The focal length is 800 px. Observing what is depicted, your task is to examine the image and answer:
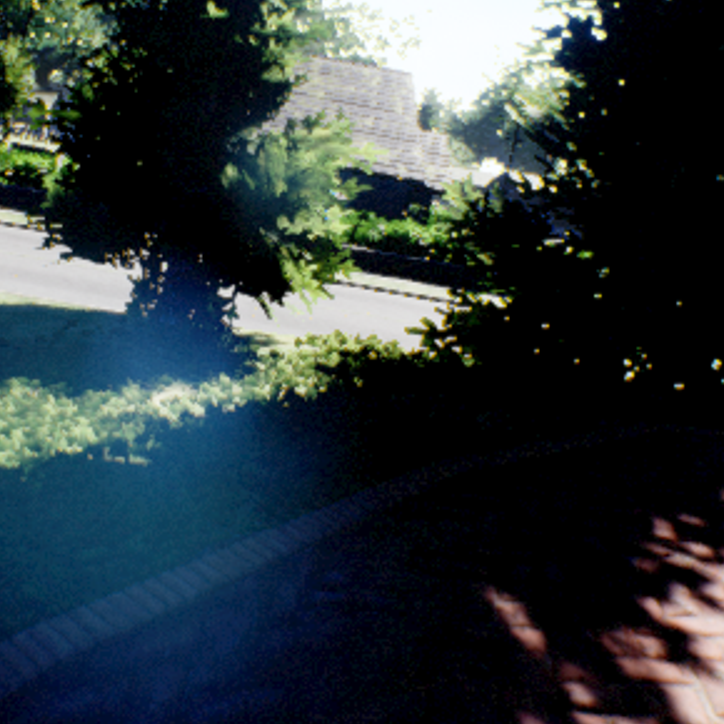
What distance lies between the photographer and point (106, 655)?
2675 mm

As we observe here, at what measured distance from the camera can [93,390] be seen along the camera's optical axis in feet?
20.7

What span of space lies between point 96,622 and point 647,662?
216 centimetres

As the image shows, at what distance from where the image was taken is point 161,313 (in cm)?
854

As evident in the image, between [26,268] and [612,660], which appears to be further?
[26,268]

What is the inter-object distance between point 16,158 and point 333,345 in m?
19.4

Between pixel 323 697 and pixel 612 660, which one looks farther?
pixel 612 660

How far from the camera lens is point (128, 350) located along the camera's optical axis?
7862 mm

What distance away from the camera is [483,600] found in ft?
12.0

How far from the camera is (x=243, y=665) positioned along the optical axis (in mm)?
2811

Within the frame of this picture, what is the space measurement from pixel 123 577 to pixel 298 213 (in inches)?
220

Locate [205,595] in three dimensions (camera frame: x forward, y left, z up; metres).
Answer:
(3.11, 0.61, -0.87)

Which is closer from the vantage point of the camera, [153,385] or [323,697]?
[323,697]

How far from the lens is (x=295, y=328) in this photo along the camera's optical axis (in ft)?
54.0

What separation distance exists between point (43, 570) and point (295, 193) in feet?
18.7

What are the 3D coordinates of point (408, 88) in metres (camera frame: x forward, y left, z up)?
(33.11, -1.81, 11.58)

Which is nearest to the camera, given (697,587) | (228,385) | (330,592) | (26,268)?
(330,592)

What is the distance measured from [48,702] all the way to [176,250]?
289 inches

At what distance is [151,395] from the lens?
6547 millimetres

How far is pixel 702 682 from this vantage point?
3.49 m

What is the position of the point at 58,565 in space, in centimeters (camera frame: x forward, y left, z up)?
(319, 124, -81)

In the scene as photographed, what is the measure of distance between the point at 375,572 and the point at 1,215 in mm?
22133

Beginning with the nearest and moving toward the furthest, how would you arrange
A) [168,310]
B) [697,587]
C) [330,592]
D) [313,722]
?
[313,722] < [330,592] < [697,587] < [168,310]
